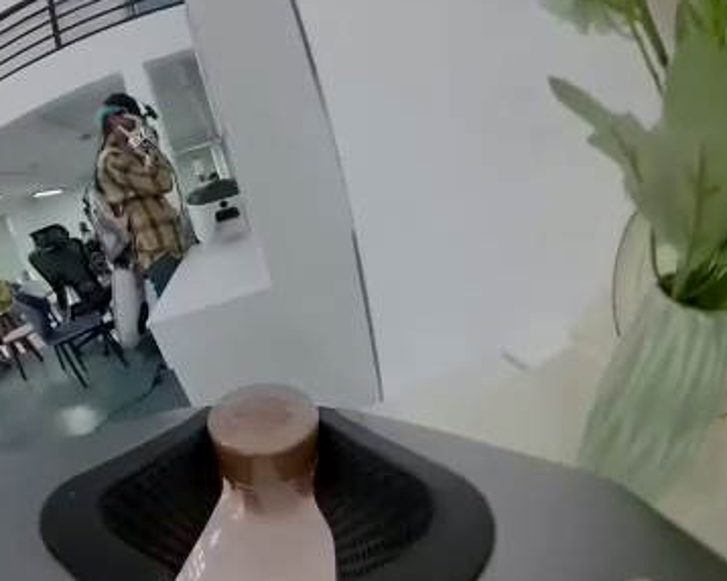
**Is distance camera to the surface at <478, 372> smaller than 100 centimetres?**
Yes

**Locate a brown cap with one point.**
<265, 433>

**How far from the camera would you say the surface at <82, 315> is (cm)? A rough figure will do. Spell it out.**
One hundred seventy-six centimetres

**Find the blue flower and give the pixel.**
Not in this picture

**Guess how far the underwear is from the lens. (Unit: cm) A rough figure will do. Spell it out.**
No underwear visible

